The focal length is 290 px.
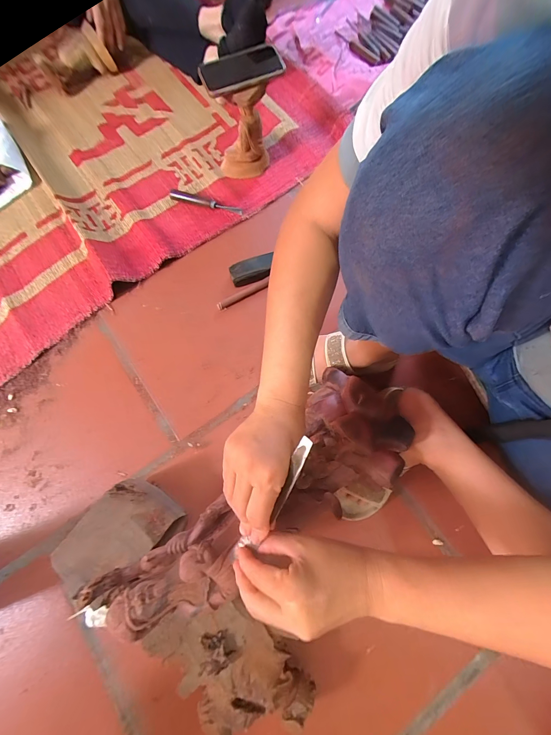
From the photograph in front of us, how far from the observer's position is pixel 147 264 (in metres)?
0.622

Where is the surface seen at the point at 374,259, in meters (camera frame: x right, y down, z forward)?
(0.058, -0.063, 0.172)

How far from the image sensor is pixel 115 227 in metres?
0.657

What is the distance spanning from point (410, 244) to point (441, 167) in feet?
0.106

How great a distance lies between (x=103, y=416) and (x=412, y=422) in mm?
528

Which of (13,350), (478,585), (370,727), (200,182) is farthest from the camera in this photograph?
(200,182)

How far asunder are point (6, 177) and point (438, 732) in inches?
51.50

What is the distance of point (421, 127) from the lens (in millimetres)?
128

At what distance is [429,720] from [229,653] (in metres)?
0.310

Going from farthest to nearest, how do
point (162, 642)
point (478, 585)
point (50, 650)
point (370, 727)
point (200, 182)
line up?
point (200, 182) → point (50, 650) → point (370, 727) → point (162, 642) → point (478, 585)

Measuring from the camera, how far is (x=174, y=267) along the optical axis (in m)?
0.624

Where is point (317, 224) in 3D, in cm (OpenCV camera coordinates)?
(4.1, -13.8, 28.5)

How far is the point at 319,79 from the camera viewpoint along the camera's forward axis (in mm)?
741

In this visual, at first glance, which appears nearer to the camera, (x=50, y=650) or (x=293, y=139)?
(x=50, y=650)

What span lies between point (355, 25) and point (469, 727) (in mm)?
1516

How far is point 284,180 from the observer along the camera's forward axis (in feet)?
2.264

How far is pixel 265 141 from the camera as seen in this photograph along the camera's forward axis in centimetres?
70.2

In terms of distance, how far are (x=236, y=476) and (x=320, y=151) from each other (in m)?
0.768

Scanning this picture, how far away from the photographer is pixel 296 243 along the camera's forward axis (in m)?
0.293

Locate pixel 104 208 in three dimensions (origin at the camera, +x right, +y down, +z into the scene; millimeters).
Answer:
(-388, -360, 669)

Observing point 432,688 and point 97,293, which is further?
point 97,293

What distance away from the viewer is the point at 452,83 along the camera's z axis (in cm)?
12.4

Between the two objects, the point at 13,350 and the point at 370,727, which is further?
the point at 13,350
